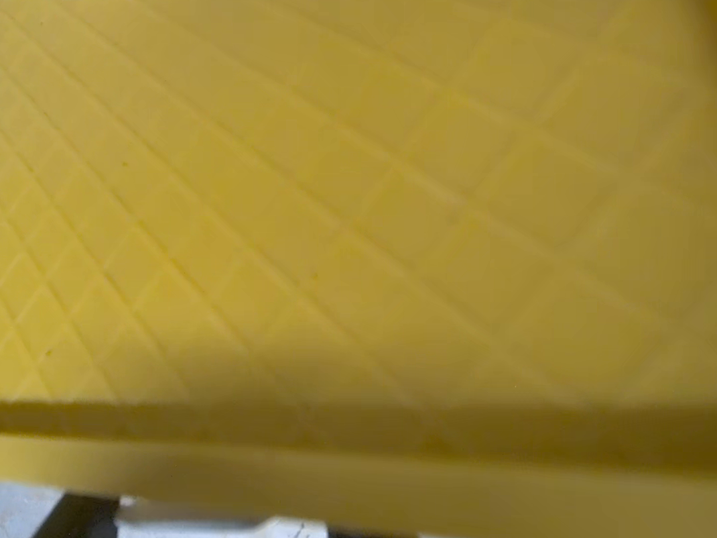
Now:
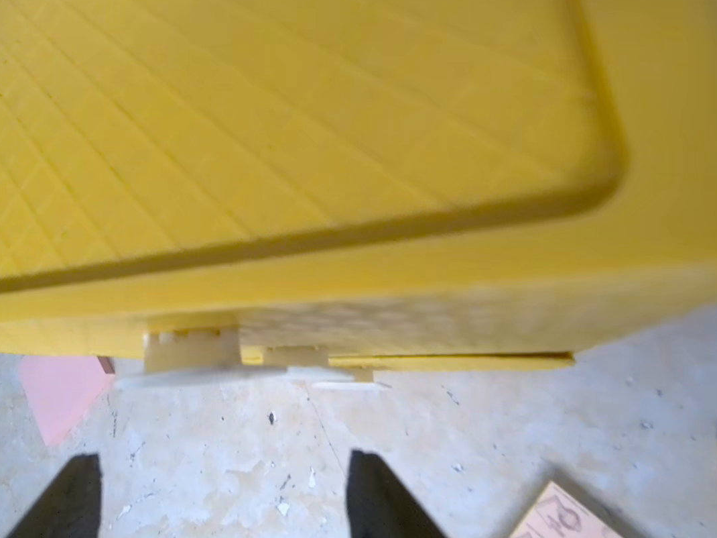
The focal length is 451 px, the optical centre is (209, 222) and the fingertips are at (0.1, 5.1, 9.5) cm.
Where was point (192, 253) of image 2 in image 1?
[213, 409]
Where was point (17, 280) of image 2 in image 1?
out of view
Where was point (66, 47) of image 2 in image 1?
[48, 110]
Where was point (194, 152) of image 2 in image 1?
[209, 269]
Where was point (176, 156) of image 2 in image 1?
[186, 270]
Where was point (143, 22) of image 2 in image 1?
[142, 86]
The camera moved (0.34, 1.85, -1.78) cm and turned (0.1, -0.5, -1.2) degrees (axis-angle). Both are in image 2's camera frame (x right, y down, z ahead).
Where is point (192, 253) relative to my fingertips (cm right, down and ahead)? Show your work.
In image 1: (213, 409)
Lens distortion: small
With the camera's turn undone = (213, 409) rotated by (-0.1, 0.5, 1.2) degrees = (213, 410)
Shift in y = 410 − 253 = 157 px
Pixels from centre = 410 − 222 = 188 px
Depth = (focal length × move down − pixels from centre × move ahead) ÷ shift = (451 × 1.85 − 188 × (-1.78)) ÷ 157 = (834.35 − (-334.64)) ÷ 157 = 1168.99 ÷ 157 = 7.4 cm
Right of the camera = (x − centre x) × depth ÷ focal length = (192 − 209) × 7.4 ÷ 451 = -0.3 cm
Down from the camera = (y − centre y) × depth ÷ focal length = (253 − 222) × 7.4 ÷ 451 = 0.5 cm
Offset = (right, down, depth) − fingertips = (-0.3, 0.5, 7.4) − (0.1, 5.1, 9.5) = (-0.4, -4.6, -2.1) cm
Between the fingers? no
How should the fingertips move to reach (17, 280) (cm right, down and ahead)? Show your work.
In image 1: out of view, so can't triangulate
Depth ≈ 9.7 cm
Right of the camera = (x − centre x) × depth ÷ focal length = (17 − 209) × 9.7 ÷ 451 = -4.1 cm
Down from the camera = (y − centre y) × depth ÷ focal length = (280 − 222) × 9.7 ÷ 451 = 1.2 cm
Offset = (right, down, depth) − fingertips = (-4.1, 1.2, 9.7) − (0.1, 5.1, 9.5) = (-4.2, -3.9, 0.2) cm
Between the fingers? no
